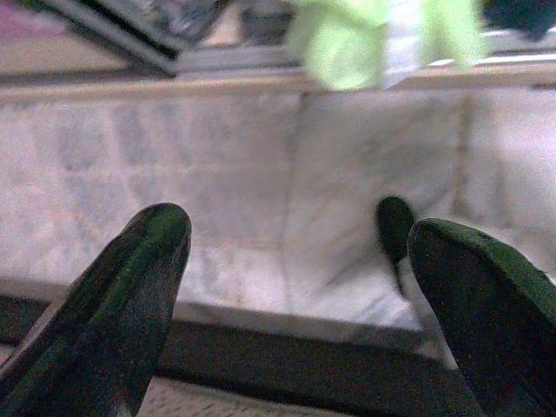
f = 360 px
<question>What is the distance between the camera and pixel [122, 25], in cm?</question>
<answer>Looks like 49.0 cm.</answer>
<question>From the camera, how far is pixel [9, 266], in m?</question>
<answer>Estimated at 0.939 m.</answer>
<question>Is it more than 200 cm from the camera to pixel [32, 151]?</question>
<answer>Nope.</answer>
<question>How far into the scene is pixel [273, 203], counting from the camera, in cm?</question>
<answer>Estimated at 72.5 cm.</answer>
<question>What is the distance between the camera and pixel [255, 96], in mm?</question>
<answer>Estimated at 705 mm.</answer>
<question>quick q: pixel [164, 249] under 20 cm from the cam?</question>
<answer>Yep.</answer>
